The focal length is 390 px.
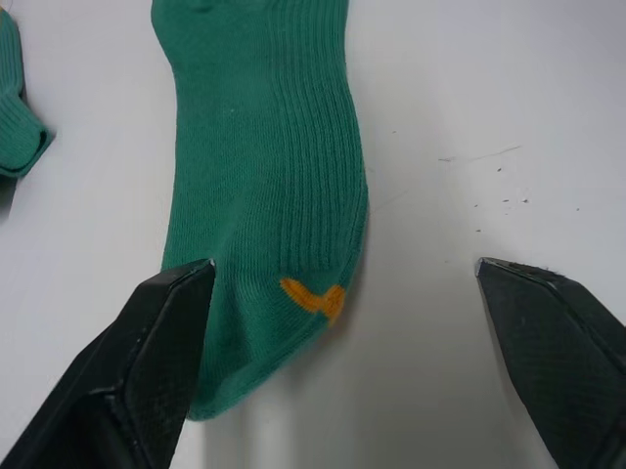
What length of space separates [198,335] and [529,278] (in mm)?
71

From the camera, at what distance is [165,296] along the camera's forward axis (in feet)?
0.235

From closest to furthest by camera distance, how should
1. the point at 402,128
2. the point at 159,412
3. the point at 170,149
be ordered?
the point at 159,412
the point at 402,128
the point at 170,149

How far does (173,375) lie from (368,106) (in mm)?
99

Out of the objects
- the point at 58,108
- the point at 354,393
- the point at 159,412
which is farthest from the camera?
the point at 58,108

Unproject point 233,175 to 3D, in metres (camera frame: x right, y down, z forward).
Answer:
(-0.027, -0.019, 0.129)

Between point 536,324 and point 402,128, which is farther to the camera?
point 402,128

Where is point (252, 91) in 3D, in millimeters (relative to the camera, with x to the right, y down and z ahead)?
(-22, -53, 144)

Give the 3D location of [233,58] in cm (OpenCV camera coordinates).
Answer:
(-3.2, -7.1, 15.6)

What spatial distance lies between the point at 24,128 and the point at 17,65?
0.275 feet

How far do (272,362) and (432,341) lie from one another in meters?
0.041

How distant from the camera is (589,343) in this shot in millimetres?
62

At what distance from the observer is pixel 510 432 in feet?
0.276

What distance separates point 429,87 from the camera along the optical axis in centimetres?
12.5

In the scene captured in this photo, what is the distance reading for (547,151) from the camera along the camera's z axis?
0.106 m

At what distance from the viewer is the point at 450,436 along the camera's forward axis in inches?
3.47

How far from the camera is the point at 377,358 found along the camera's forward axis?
0.100 meters

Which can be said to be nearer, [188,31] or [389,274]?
[389,274]

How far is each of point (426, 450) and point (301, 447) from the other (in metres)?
0.032

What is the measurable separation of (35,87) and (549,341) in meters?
0.290

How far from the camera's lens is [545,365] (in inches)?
2.85

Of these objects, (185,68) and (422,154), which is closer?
(422,154)

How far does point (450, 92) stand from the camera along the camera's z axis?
0.400ft
